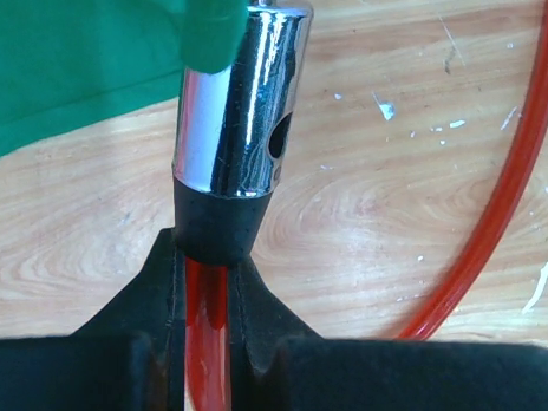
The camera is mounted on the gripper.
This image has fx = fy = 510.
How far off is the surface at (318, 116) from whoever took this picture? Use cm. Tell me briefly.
Roughly 28.7 centimetres.
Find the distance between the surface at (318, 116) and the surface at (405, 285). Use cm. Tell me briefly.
About 10.8 centimetres.
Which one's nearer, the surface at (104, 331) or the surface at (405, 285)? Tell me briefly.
Going with the surface at (104, 331).
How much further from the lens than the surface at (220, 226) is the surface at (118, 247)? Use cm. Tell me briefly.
15.8 centimetres farther.
